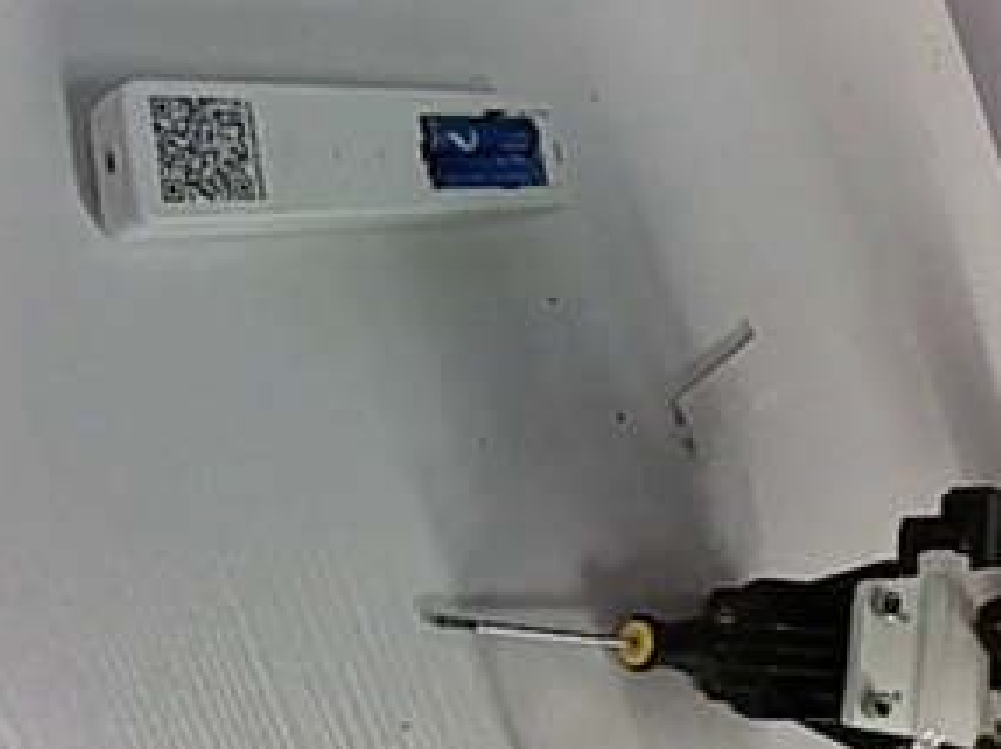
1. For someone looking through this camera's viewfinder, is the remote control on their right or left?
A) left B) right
A)
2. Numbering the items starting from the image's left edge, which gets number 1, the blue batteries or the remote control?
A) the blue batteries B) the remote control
B)
